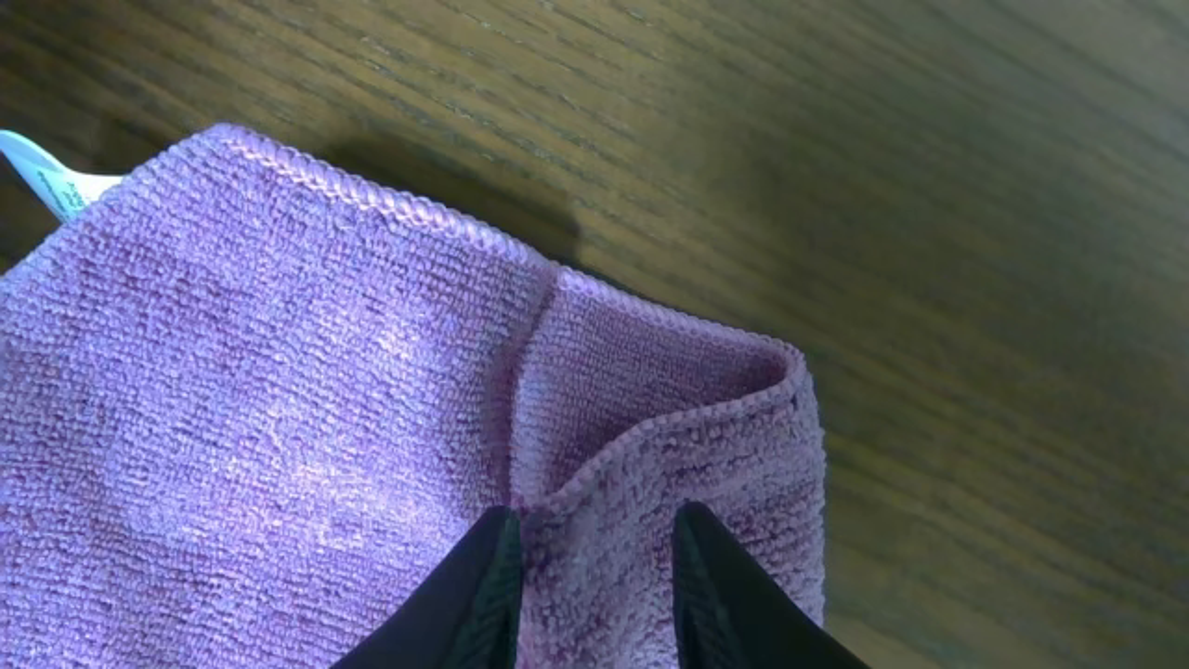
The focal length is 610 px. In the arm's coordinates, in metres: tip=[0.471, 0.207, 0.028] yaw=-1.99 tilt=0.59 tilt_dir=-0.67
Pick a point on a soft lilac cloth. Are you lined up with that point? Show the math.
Soft lilac cloth: pixel (311, 372)
Spot straight below the gripper: (582, 546)
Gap right in the picture ≈ -0.050 m
Gap up in the picture ≈ 0.029 m
Picture right, in the arm's axes = (cos(yaw), sin(yaw)) = (cos(-1.99), sin(-1.99)) = (-0.407, -0.913)
Picture up, in the arm's axes = (-sin(yaw), cos(yaw)) = (0.913, -0.407)
Move = gap right × picture right + gap up × picture up = -0.050 × (-0.407, -0.913) + 0.029 × (0.913, -0.407) = (0.047, 0.034) m
Target = tip + move = (0.471, 0.207) + (0.047, 0.034) = (0.518, 0.241) m
Distance to move = √(0.047² + 0.034²) = 0.058 m
Lined up (within 0.02 m)? 0.058 ≥ 0.02, so no
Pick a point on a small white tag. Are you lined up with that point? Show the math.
Small white tag: pixel (67, 188)
Spot straight below the gripper: (582, 546)
Gap right in the picture ≈ -0.096 m
Gap up in the picture ≈ 0.062 m
Picture right, in the arm's axes = (cos(yaw), sin(yaw)) = (cos(-1.99), sin(-1.99)) = (-0.407, -0.913)
Picture up, in the arm's axes = (-sin(yaw), cos(yaw)) = (0.913, -0.407)
Move = gap right × picture right + gap up × picture up = -0.096 × (-0.407, -0.913) + 0.062 × (0.913, -0.407) = (0.096, 0.062) m
Target = tip + move = (0.471, 0.207) + (0.096, 0.062) = (0.567, 0.269) m
Distance to move = √(0.096² + 0.062²) = 0.114 m
Lined up (within 0.02 m)? 0.114 ≥ 0.02, so no
